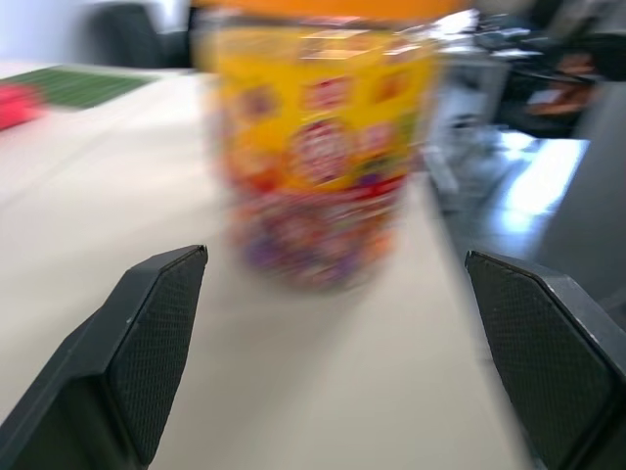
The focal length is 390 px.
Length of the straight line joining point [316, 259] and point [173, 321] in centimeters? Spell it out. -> seventeen centimetres
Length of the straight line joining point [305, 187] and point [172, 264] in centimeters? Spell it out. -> thirteen centimetres
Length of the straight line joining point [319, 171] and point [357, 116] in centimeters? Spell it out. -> three centimetres
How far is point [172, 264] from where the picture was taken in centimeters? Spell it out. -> eight centimetres
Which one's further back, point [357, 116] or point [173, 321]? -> point [357, 116]
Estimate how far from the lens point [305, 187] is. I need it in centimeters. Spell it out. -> twenty centimetres
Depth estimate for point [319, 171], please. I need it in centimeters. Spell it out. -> twenty centimetres
